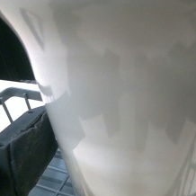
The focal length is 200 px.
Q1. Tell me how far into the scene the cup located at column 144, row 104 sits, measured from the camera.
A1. approximately 52 mm

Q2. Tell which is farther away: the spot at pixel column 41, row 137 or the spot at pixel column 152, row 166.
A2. the spot at pixel column 41, row 137

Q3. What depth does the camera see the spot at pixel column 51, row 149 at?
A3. approximately 92 mm

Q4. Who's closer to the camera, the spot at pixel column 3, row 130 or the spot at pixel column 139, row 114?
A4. the spot at pixel column 139, row 114

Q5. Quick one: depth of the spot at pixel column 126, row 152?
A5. approximately 60 mm

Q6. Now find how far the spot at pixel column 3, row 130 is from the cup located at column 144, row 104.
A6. approximately 54 mm

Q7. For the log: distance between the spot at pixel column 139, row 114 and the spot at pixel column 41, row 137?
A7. approximately 47 mm

